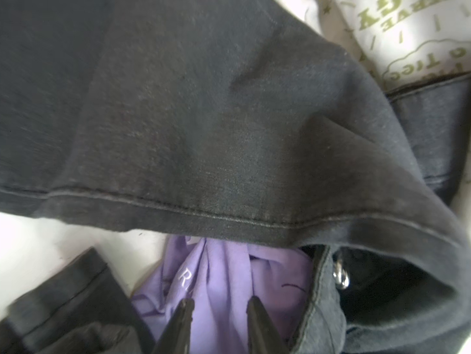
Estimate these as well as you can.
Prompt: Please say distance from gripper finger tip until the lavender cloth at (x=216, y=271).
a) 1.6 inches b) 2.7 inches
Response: a

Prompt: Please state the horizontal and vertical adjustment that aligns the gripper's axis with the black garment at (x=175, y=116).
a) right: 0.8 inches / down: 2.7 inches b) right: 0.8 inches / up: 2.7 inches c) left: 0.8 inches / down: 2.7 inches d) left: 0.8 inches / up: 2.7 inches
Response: d

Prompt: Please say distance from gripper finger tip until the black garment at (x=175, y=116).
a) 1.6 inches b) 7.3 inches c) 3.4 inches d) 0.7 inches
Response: c

